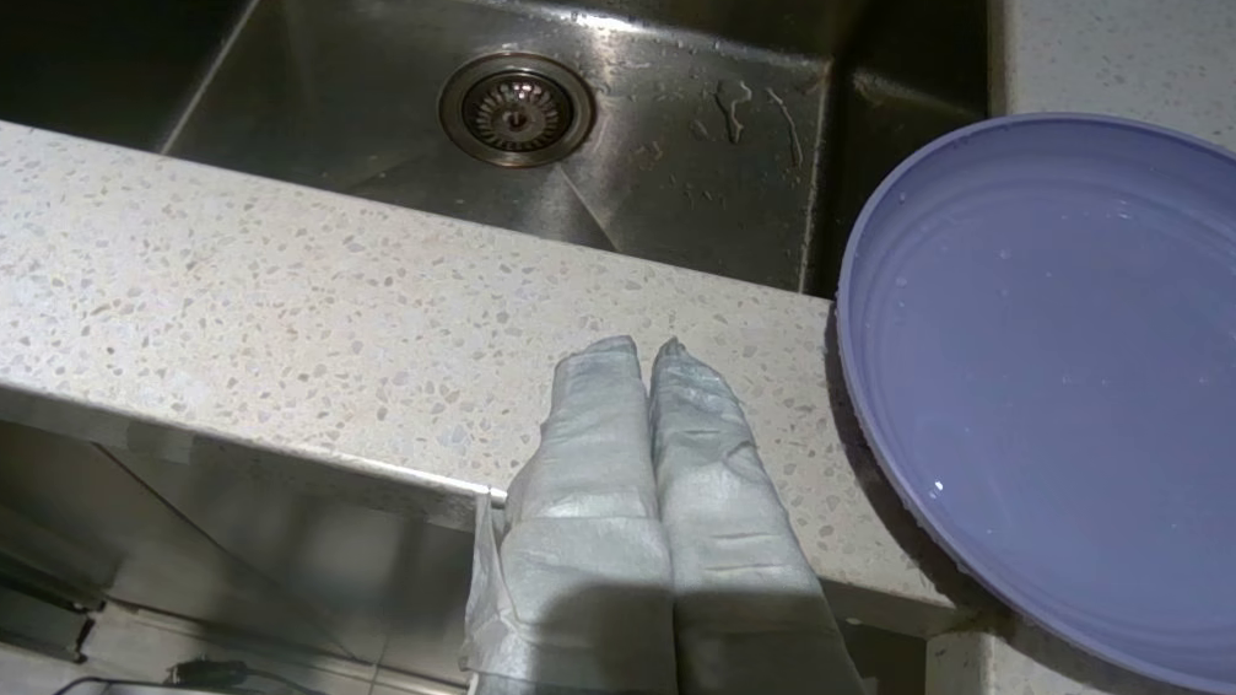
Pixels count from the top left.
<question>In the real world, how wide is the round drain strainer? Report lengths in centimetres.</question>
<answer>Maybe 11.2 centimetres.</answer>
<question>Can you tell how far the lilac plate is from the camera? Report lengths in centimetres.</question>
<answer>Maybe 27.1 centimetres.</answer>
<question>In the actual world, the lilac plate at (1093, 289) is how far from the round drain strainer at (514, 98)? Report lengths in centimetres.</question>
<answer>About 43.2 centimetres apart.</answer>
